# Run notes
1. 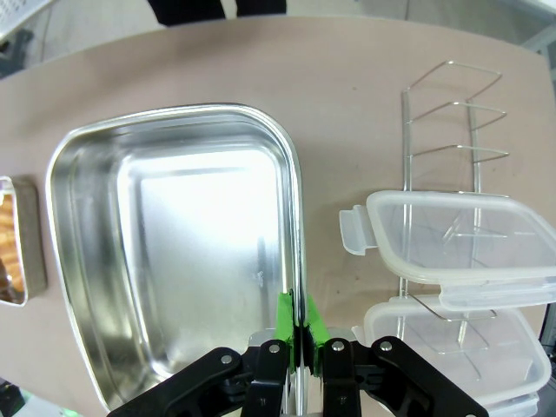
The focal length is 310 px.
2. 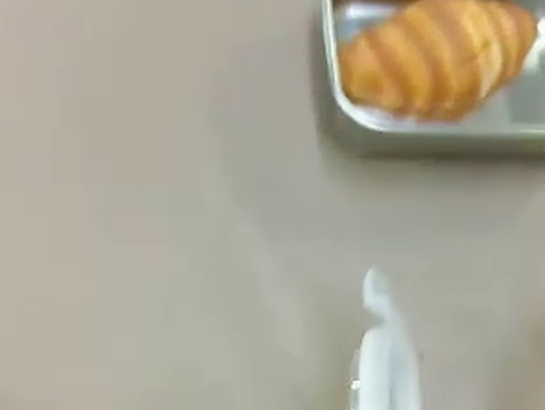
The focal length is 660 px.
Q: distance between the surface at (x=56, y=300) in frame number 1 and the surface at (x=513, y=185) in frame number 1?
64.6 cm.

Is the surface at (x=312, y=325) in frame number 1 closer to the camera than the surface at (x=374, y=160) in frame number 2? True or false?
True.

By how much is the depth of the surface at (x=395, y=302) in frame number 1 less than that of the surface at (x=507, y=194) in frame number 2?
6.4 cm.

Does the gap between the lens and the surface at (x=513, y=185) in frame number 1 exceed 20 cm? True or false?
True.

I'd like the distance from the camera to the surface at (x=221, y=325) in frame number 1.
34.6 cm.

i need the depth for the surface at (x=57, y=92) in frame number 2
39.5 cm.

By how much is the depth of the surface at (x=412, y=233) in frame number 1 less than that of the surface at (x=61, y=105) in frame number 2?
6.4 cm.

